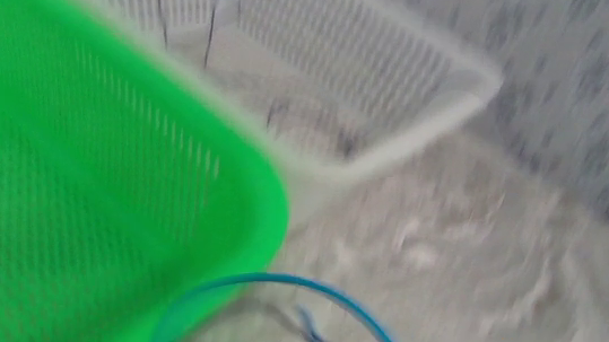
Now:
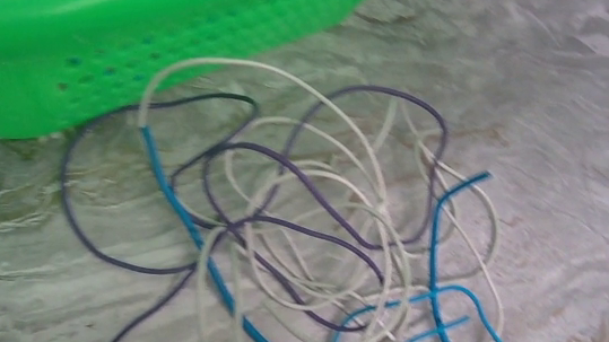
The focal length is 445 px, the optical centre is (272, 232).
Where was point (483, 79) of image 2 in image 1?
[323, 323]
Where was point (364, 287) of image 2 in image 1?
out of view
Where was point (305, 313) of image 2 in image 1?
out of view
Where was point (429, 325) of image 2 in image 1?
out of view
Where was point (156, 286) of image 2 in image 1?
out of view
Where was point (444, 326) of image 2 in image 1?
out of view
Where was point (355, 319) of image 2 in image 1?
out of view
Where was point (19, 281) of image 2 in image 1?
out of view
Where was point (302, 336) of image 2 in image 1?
out of view
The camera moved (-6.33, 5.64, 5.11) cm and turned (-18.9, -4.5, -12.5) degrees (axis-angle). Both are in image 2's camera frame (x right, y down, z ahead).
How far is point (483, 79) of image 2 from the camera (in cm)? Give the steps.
Match in image 1: (323, 323)
Lens distortion: small
With the camera's turn undone = (323, 323) rotated by (18.9, 4.5, 12.5) degrees = (353, 189)
Shift in x = 353 − 483 = -130 px
Pixels from centre = 353 − 272 = 81 px
Depth = (focal length × move right − pixels from centre × move ahead) / shift = (445 × (-6.33) − 81 × 5.11) / (-130) = (-2816.85 − 413.91) / (-130) = -3230.76 / (-130) = 24.9 cm
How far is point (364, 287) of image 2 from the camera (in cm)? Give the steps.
Match in image 1: out of view, so can't triangulate
Depth ≈ 18.2 cm
